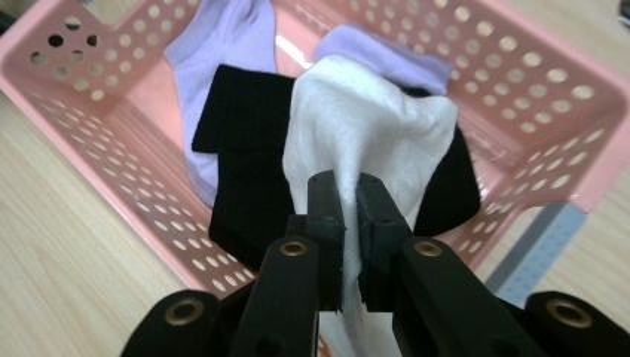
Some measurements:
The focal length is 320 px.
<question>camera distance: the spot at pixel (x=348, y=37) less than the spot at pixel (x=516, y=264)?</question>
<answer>no</answer>
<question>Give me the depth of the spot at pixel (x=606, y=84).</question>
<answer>0.154 m</answer>
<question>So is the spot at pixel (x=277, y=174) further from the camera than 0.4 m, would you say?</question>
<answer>no</answer>
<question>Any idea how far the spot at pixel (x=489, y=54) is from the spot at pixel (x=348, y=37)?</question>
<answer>0.095 m</answer>
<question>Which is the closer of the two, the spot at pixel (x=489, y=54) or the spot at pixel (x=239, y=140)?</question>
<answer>the spot at pixel (x=489, y=54)</answer>
